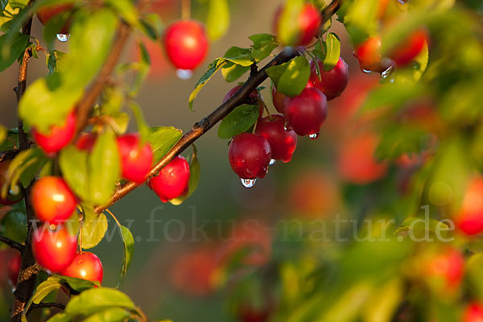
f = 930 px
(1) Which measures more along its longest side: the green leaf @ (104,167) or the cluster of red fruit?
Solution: cluster of red fruit
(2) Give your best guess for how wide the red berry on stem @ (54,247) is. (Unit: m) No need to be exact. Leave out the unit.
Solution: 0.02
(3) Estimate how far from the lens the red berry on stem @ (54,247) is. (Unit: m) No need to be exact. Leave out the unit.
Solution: 0.50
